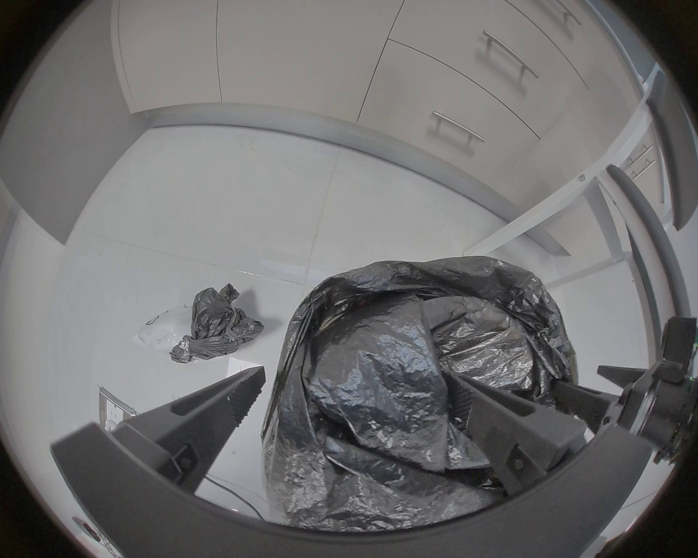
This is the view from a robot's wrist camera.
- I'd like to know which is nearer the camera: the spot at (x=231, y=185) or the spot at (x=229, y=128).
- It looks like the spot at (x=231, y=185) is nearer.
- how far past the spot at (x=480, y=253) is the spot at (x=515, y=212), depth-wise
I need it in inches.
- I'd say 5.1 inches.
- nearer the camera? the spot at (x=258, y=416) or the spot at (x=348, y=123)
- It looks like the spot at (x=258, y=416) is nearer.
- Can you tell how far the spot at (x=237, y=435) is from the camera? I need it in inches.
- I'd estimate 8.8 inches.
